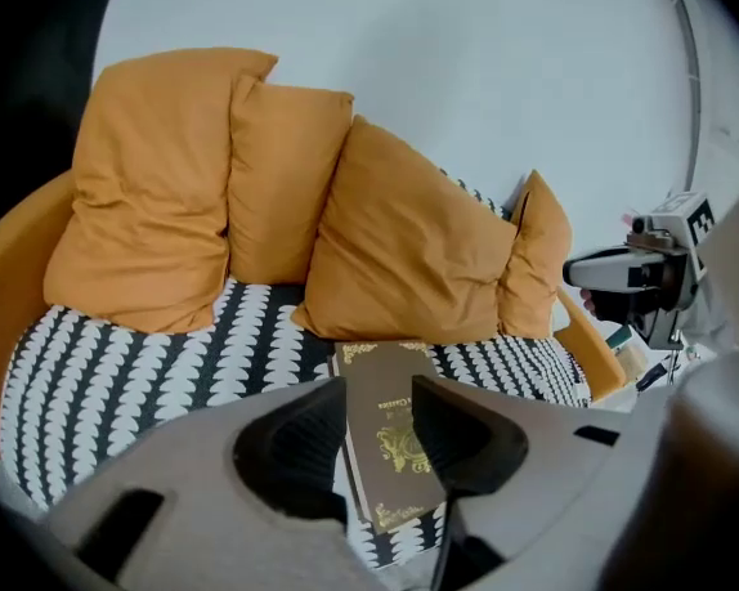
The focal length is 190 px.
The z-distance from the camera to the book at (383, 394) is 23.5 centimetres.
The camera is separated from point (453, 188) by 31.9 centimetres.
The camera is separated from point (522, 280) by 49.2 centimetres.
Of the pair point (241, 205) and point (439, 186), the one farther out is point (439, 186).
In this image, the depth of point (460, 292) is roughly 35.6 centimetres.
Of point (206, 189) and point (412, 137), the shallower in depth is point (206, 189).
